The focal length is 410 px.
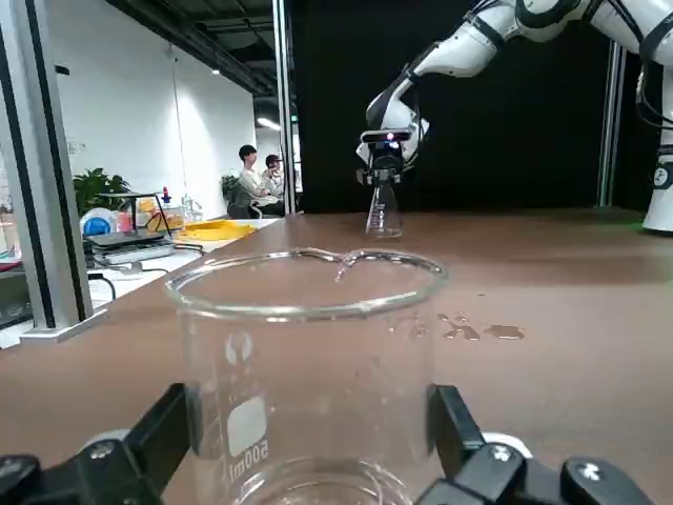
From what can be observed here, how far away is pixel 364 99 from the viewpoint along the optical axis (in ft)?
4.811

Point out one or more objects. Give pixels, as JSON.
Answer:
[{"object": "beaker", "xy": [307, 380]}]

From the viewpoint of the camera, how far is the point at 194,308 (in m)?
0.131

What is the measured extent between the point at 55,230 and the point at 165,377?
0.655 ft

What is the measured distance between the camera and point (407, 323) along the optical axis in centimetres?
16.3

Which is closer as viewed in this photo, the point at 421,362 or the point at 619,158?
the point at 421,362

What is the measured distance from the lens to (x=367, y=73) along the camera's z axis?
4.738 feet

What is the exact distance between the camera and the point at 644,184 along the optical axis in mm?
1302

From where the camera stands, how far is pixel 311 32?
1.428 m

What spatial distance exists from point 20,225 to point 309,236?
0.684 metres

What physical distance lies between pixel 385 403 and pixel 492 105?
1.501 metres

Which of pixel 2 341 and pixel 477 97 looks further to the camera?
pixel 477 97

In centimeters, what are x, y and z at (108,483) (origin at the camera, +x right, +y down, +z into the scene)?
(-4.7, 4.6, 8.3)

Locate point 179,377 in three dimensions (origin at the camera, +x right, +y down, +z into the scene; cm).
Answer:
(-12.6, 9.4, 32.2)

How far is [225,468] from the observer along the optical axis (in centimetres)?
13.8

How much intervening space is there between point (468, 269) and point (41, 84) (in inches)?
22.18

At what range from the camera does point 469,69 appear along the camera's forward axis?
35.55 inches

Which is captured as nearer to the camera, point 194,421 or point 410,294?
point 194,421
